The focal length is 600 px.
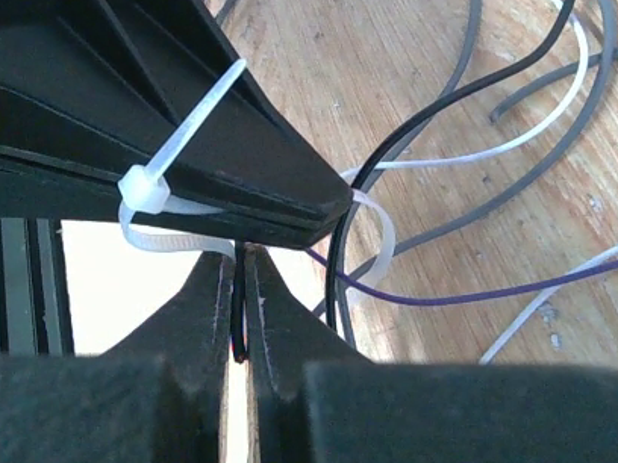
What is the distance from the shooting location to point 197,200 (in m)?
0.12

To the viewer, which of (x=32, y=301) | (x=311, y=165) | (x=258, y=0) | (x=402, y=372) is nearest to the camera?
(x=402, y=372)

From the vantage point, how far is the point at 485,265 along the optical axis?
0.567 feet

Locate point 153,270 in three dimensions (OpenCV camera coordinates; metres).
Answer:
(-0.063, 0.016, 0.240)

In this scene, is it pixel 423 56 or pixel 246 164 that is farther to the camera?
pixel 423 56

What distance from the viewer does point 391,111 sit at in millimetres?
196

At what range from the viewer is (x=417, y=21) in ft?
0.65

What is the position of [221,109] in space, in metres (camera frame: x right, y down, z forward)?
(-0.019, -0.026, 0.126)

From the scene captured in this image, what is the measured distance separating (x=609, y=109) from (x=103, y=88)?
5.14 inches

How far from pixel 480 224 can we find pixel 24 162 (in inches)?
4.85

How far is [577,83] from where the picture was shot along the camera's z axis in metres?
0.17

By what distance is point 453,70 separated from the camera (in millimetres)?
188

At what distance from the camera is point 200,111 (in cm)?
11.3

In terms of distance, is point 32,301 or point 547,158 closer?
point 547,158

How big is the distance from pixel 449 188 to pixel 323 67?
0.07 meters

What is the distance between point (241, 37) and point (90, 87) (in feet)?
0.45

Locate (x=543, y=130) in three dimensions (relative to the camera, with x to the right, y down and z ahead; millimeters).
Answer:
(65, -28, 170)

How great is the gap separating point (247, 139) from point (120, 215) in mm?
30

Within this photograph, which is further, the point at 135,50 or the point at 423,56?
the point at 423,56

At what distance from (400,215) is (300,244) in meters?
0.07

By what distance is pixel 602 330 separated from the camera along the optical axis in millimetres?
156

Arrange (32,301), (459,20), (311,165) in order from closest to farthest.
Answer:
1. (311,165)
2. (459,20)
3. (32,301)

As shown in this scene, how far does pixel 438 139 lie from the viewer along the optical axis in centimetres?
18.6
